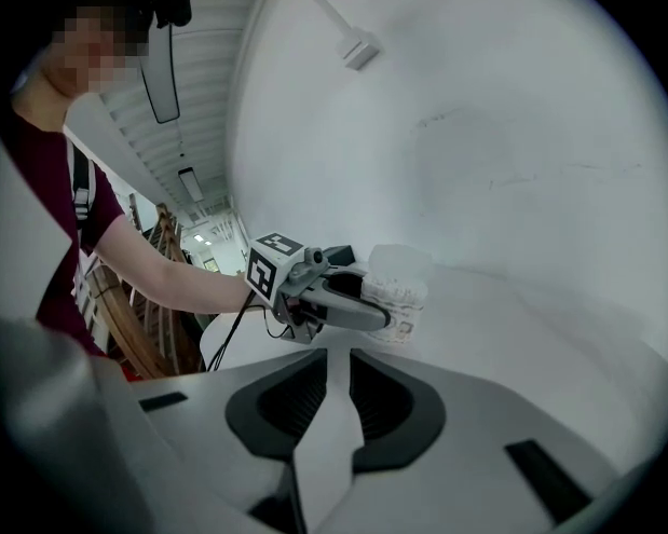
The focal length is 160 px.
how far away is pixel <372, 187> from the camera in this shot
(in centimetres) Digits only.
41.7

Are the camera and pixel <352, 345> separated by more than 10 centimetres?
Yes

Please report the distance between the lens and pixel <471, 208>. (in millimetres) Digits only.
252

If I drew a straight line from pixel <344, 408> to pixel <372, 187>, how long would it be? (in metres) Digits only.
0.478

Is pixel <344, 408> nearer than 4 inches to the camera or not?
No

